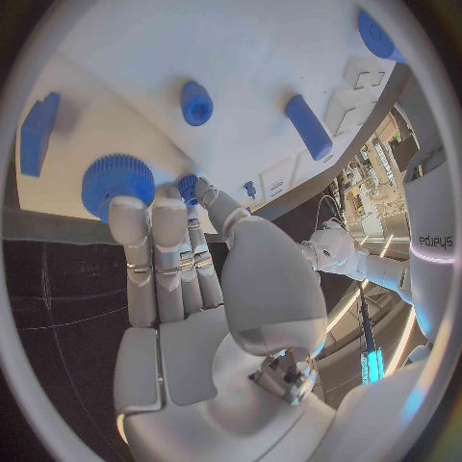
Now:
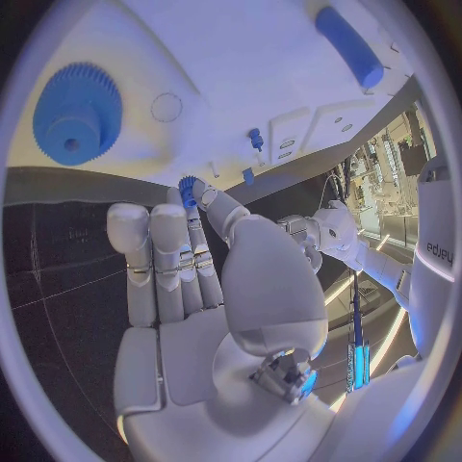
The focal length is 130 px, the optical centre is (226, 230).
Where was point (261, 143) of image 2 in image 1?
[254, 192]
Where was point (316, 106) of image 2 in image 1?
[296, 153]
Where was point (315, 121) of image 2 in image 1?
[297, 164]
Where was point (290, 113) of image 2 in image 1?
[275, 164]
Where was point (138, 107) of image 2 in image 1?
[163, 182]
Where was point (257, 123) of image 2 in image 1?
[250, 178]
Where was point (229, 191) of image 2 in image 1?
hidden
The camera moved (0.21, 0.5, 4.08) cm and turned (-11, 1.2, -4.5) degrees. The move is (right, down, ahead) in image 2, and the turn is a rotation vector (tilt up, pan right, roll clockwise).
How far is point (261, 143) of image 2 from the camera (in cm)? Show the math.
In image 1: (254, 192)
Lens distortion: too large to triangulate
Estimated depth ≈ 13.8 cm
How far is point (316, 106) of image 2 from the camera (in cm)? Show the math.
In image 1: (296, 153)
Lens distortion: too large to triangulate
Estimated depth ≈ 10.5 cm
